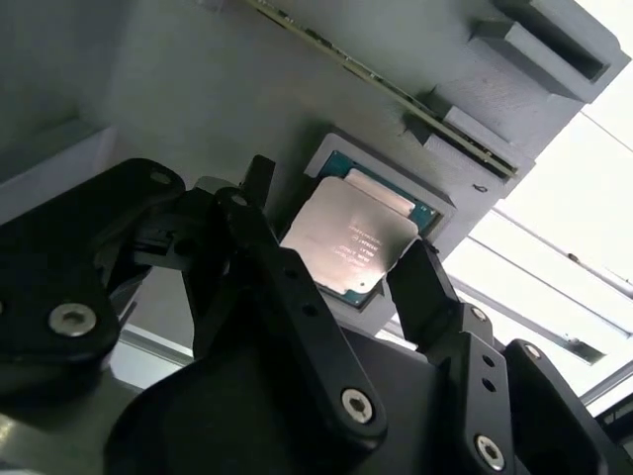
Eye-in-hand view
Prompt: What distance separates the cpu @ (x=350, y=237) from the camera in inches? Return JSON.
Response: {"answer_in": 5.9}

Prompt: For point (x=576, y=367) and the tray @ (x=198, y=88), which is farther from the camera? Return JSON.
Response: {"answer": "point (x=576, y=367)"}

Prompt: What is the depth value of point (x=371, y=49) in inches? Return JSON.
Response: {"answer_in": 5.1}

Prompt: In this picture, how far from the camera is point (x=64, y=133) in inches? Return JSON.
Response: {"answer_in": 5.2}

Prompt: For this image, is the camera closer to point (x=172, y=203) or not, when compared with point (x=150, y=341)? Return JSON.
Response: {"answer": true}

